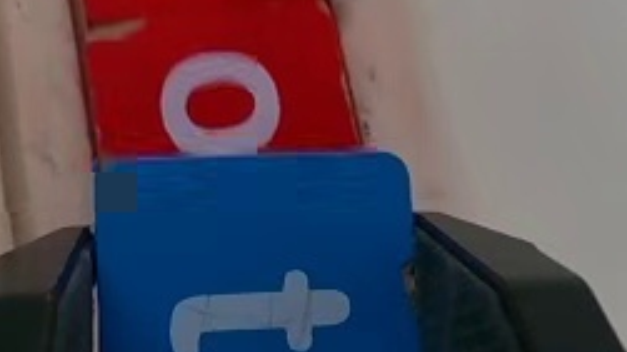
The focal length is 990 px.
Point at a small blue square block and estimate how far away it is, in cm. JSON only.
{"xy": [258, 328], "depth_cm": 9.4}
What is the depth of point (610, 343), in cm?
7.0
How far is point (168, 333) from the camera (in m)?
0.093
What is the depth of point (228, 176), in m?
0.096
